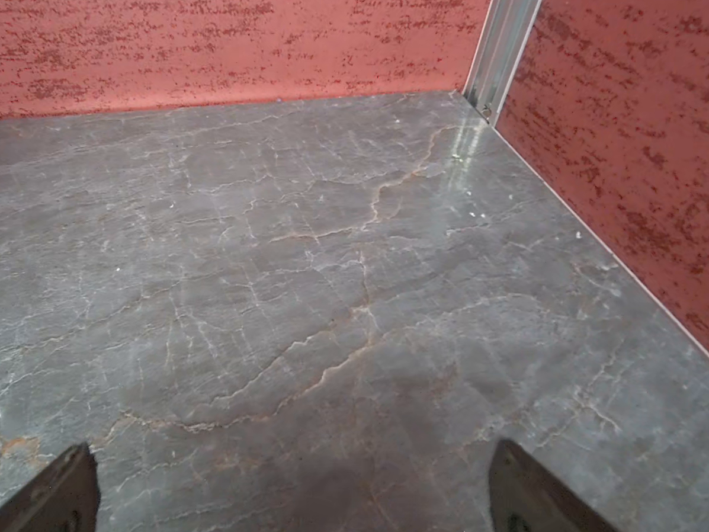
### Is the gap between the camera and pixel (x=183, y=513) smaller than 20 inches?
yes

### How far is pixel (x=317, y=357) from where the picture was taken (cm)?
That's 21.9 centimeters.

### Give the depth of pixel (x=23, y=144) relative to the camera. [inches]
The camera is 11.8 inches from pixel (x=23, y=144).

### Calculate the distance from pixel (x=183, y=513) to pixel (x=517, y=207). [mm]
It's about 289 millimeters.

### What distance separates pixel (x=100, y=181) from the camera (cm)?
About 28.8 centimeters.

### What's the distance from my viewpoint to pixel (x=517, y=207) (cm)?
32.7 centimeters or so.

